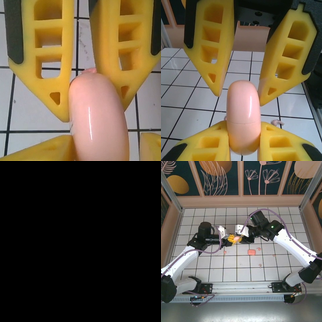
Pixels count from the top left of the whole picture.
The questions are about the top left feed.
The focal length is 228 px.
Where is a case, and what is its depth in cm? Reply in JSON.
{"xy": [99, 140], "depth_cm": 7.7}
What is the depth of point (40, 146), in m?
0.078
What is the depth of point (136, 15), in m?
0.096
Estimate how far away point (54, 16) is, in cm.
10.0
